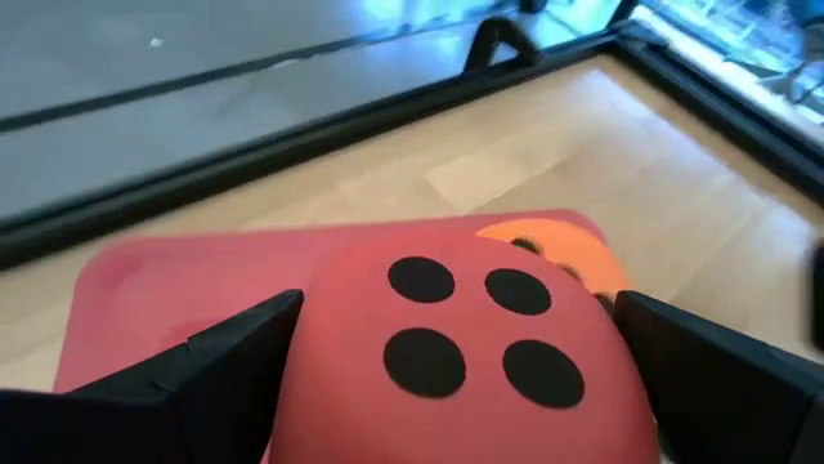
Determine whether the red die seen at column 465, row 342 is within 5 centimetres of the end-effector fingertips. Yes.
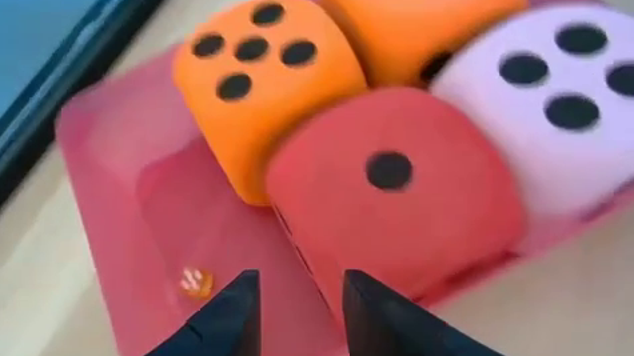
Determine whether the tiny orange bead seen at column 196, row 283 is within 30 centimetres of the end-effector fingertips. Yes.
